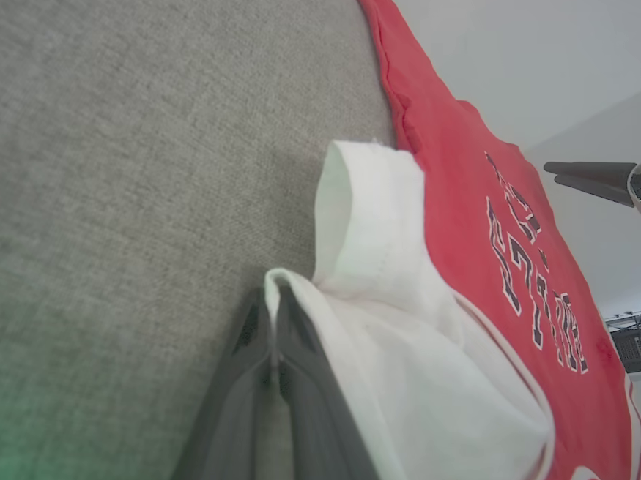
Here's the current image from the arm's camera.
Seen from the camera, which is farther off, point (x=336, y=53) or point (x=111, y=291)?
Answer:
Point (x=336, y=53).
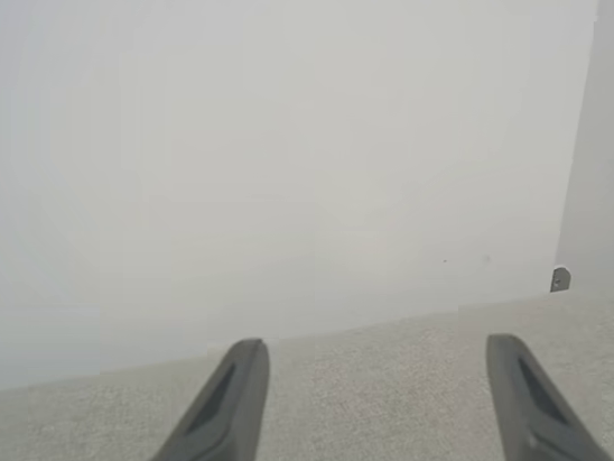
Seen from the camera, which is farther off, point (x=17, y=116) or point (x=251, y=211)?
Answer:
Point (x=251, y=211).
